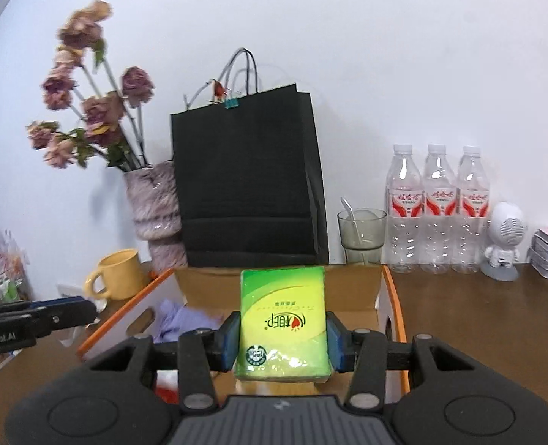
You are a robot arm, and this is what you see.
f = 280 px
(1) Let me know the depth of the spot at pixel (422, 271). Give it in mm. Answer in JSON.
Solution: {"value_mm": 458}
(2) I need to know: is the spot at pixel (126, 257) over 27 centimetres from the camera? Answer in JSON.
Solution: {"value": true}
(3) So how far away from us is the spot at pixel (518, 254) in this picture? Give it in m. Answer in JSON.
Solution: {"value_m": 0.373}
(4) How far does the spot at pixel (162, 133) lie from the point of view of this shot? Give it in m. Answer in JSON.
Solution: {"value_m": 0.603}
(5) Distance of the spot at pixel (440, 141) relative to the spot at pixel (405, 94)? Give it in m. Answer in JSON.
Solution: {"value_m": 0.103}
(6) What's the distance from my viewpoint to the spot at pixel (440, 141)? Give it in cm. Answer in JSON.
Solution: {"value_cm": 42.4}
